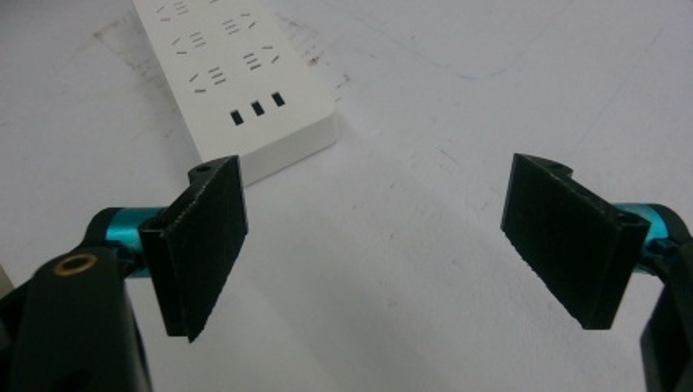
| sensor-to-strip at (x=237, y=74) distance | 23.4 centimeters |
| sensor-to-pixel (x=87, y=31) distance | 30.6 centimeters |
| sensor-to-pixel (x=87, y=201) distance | 22.7 centimeters |
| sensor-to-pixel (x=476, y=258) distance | 20.0 centimeters |
